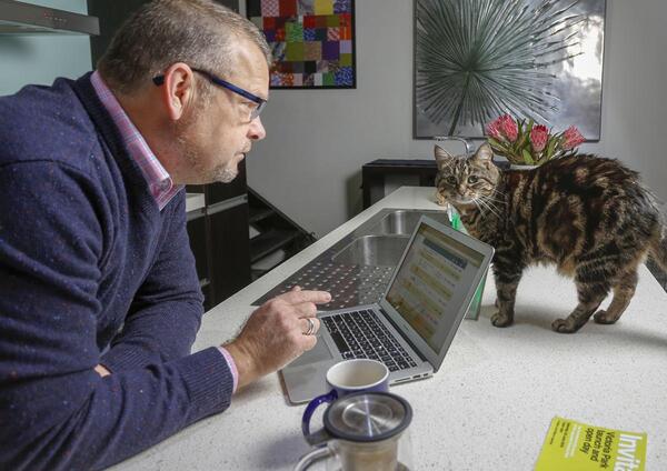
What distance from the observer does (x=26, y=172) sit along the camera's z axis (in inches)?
27.8

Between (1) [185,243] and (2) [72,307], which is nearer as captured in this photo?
(2) [72,307]

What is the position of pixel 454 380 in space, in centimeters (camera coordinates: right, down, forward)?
(21, 26, 103)

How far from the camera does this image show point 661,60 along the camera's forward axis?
362 centimetres

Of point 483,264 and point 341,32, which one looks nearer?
point 483,264

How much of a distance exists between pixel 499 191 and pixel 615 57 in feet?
9.61

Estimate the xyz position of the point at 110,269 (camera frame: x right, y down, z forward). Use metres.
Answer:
(-0.35, 0.05, 0.89)

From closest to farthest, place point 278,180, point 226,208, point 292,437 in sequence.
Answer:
1. point 292,437
2. point 226,208
3. point 278,180

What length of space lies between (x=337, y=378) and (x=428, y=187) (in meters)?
2.81

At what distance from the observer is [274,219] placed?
4.48 meters

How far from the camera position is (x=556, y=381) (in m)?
1.01

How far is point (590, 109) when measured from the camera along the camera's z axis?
381 centimetres

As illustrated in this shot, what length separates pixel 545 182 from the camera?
4.33 feet

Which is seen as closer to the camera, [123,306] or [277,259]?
[123,306]

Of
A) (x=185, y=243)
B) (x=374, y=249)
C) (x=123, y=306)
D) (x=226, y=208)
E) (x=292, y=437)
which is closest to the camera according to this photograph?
(x=292, y=437)

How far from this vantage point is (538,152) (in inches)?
86.5

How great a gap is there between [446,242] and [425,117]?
3.04 m

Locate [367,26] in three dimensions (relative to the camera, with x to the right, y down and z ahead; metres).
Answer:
(0.24, -1.47, 4.04)

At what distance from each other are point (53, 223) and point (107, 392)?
24 centimetres

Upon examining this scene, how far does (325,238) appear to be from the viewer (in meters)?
2.13

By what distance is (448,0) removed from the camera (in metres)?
3.85

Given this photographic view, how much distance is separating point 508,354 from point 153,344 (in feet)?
2.24

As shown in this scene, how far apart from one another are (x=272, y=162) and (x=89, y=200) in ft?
12.1
